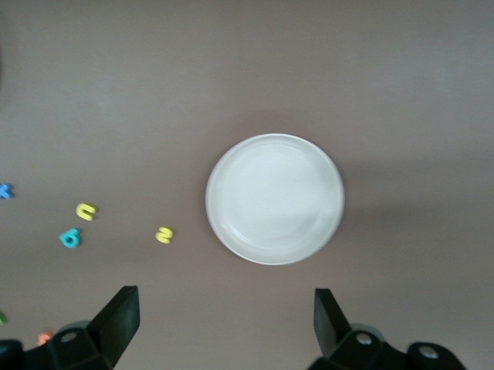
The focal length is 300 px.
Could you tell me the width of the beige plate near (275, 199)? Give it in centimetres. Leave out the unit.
20.3
